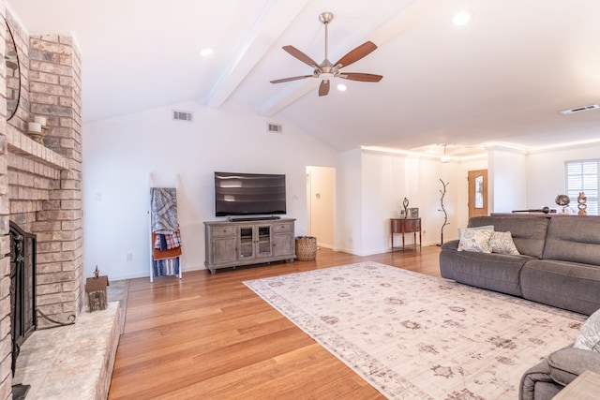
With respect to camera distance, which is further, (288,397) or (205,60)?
(205,60)

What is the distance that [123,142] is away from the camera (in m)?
4.55

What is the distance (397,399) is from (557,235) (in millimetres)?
3170

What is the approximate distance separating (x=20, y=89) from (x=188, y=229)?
133 inches

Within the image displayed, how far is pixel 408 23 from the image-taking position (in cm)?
269

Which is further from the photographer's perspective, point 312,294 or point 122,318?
point 312,294

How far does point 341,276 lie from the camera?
4.48 meters

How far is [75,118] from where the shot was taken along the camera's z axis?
2346 millimetres

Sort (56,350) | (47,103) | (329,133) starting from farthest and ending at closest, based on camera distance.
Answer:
(329,133)
(47,103)
(56,350)

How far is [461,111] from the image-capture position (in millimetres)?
4301

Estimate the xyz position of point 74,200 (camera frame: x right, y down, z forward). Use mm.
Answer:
(-1757, 0, 2287)

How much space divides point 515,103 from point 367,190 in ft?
9.64

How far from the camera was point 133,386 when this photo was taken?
6.38 ft

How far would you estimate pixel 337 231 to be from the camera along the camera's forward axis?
687 cm

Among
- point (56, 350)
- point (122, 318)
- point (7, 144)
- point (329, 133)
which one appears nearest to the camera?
point (7, 144)

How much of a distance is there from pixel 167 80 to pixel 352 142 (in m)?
3.64

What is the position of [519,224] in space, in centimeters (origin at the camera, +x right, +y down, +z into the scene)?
(294, 33, 393)

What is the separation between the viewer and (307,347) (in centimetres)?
241

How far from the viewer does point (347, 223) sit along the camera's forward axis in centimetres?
656

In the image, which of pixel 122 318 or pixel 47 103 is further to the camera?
pixel 122 318

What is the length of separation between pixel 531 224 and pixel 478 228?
589mm

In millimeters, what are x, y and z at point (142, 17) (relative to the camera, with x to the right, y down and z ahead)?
(-1194, -1382, 2219)

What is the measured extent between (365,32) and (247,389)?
3157mm
